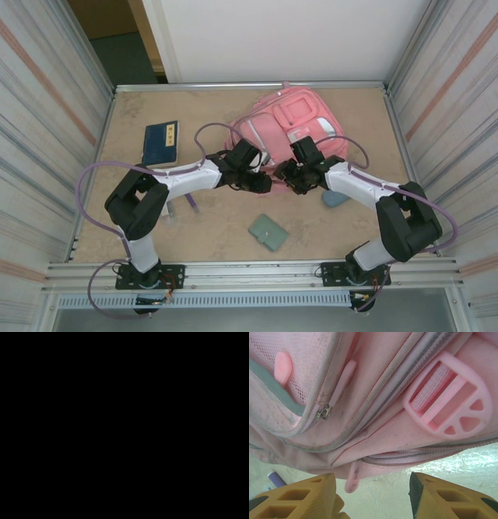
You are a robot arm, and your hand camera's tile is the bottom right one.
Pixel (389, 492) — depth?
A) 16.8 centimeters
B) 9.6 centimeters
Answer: A)
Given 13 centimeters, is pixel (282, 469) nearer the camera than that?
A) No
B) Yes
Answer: A)
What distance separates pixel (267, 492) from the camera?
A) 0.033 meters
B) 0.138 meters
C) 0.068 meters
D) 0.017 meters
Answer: C)
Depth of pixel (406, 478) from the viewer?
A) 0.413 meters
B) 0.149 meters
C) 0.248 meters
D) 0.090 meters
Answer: B)
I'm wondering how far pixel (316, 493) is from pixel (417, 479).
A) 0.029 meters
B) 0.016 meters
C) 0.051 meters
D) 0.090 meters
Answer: C)
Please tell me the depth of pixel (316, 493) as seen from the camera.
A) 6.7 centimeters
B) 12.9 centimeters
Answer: A)
